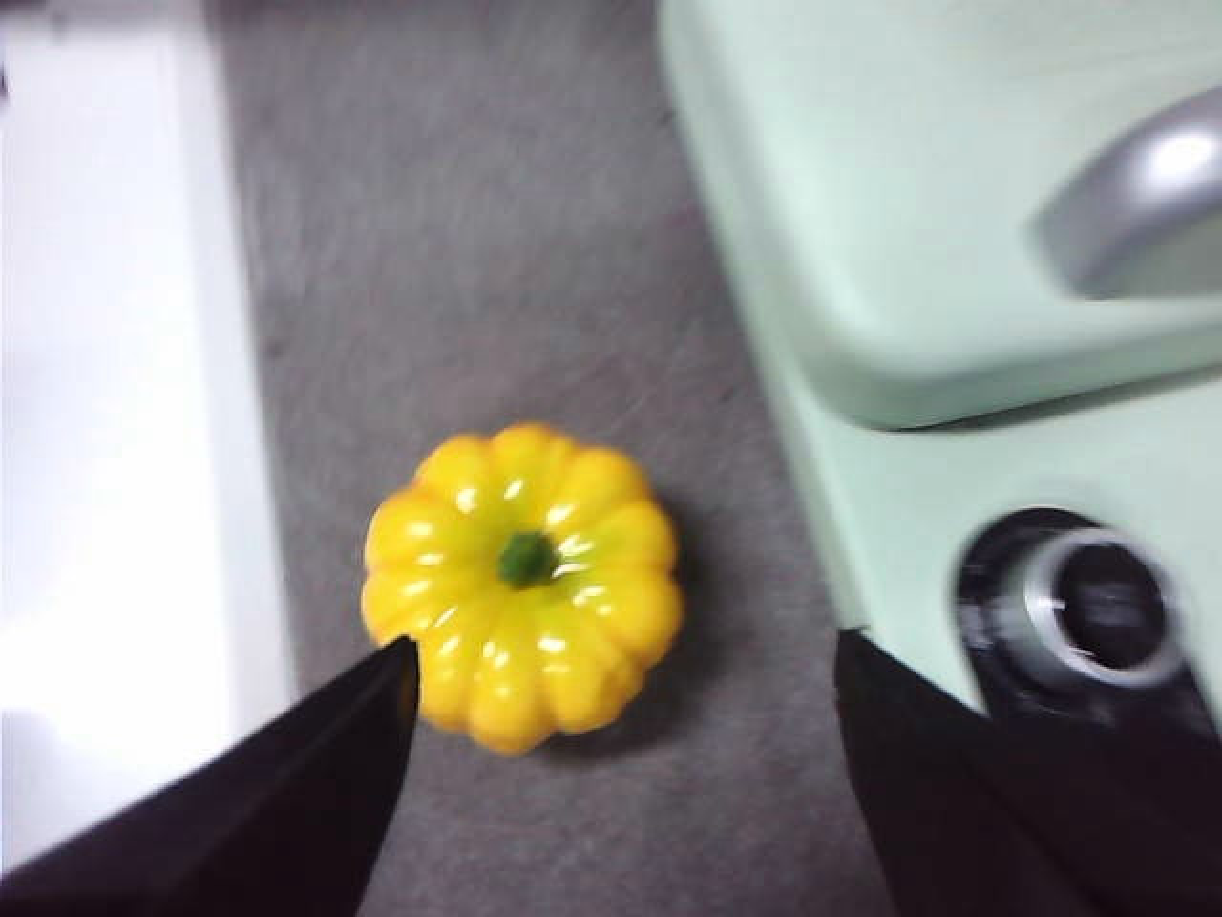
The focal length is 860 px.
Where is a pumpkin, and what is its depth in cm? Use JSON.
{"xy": [524, 579], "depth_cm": 20.0}
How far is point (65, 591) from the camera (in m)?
0.249
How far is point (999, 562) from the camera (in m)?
0.194
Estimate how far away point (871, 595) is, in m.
0.198
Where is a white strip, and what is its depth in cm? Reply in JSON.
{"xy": [96, 440], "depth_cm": 26.4}
